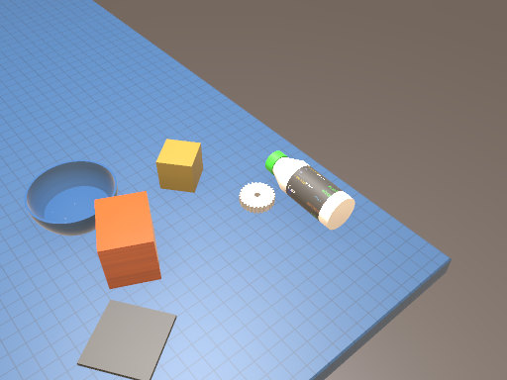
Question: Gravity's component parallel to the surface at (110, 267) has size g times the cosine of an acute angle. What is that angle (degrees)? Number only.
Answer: 0

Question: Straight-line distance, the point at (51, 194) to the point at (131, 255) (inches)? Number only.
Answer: 7

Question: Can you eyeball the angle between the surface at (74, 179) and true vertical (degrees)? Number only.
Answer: 26

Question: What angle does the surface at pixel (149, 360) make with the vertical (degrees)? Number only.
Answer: 90

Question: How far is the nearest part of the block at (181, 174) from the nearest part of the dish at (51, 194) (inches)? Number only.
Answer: 2

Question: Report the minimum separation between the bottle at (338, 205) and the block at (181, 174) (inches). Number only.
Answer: 3

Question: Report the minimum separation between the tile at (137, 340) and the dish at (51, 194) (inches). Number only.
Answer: 4

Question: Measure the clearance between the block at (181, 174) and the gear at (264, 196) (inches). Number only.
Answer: 2

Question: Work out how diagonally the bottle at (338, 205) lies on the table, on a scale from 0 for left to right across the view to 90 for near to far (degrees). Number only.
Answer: 51

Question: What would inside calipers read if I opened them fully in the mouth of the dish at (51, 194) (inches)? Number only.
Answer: 4

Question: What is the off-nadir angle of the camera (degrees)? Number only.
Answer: 45

